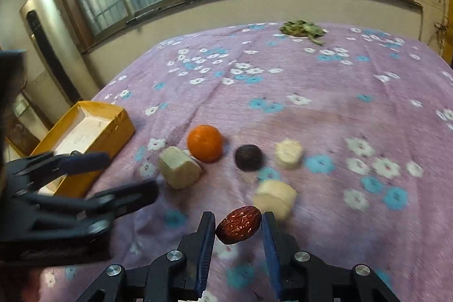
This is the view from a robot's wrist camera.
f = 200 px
Query: Let's figure out how wide the dark brown round fruit at column 249, row 156 is.
A. 3.6 centimetres B. 2.4 centimetres
Result: B
Query: How wide is the small orange fruit at column 205, row 140 from the gripper's point of view?
A. 1.8 centimetres B. 3.4 centimetres C. 6.1 centimetres D. 1.0 centimetres
Result: B
Query: What depth would a depth sensor at the camera report for the small orange fruit at column 205, row 140?
A. 18.1 centimetres B. 11.8 centimetres C. 27.6 centimetres
Result: A
Query: What distance is the purple flowered cloth from the camera at?
A. 30.7 centimetres B. 19.0 centimetres C. 49.5 centimetres
Result: B
